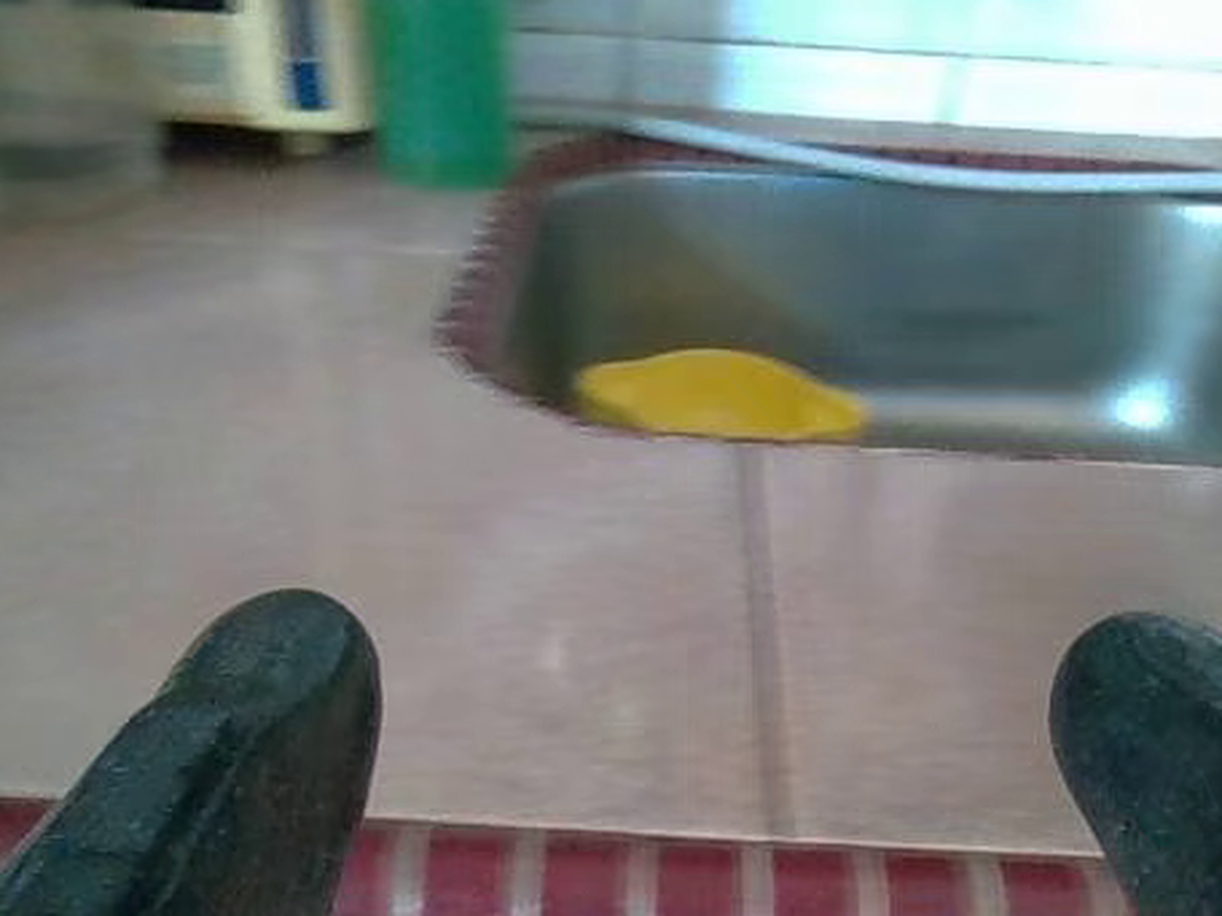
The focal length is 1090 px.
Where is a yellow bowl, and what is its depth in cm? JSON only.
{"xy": [702, 390], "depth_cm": 57.1}
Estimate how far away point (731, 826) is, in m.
0.188
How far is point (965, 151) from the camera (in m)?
0.593
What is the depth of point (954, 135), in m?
0.618
